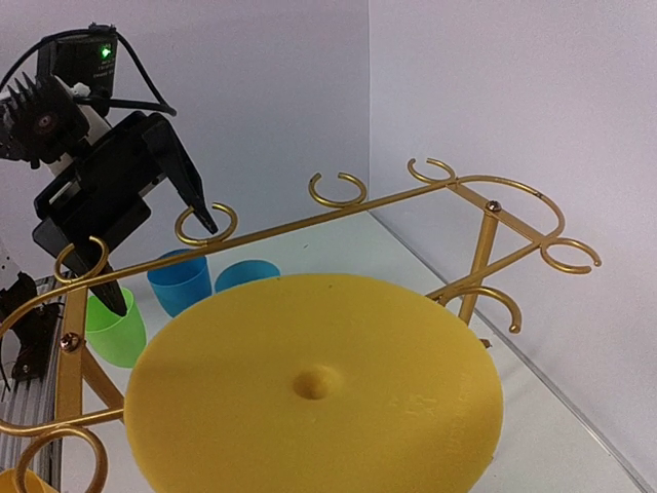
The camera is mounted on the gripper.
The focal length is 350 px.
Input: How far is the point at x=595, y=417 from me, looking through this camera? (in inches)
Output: 14.3
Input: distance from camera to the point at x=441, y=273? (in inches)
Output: 26.5
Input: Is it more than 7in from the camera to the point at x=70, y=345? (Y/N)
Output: N
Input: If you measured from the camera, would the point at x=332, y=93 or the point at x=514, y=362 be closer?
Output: point at x=514, y=362
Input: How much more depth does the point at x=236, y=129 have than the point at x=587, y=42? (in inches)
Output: 15.9
